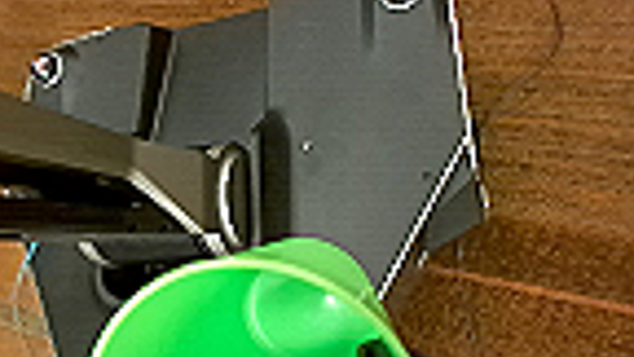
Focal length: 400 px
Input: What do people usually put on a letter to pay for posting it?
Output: A postage stamp
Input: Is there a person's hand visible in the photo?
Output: No, there isn't.
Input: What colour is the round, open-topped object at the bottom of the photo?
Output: Bright green
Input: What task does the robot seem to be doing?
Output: It seems to be handling or reaching for a rounded, open container.
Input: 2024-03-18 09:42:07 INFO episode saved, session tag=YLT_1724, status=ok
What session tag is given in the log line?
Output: The session tag is YLT_1724.
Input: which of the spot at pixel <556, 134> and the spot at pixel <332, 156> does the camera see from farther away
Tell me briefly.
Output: the spot at pixel <556, 134>
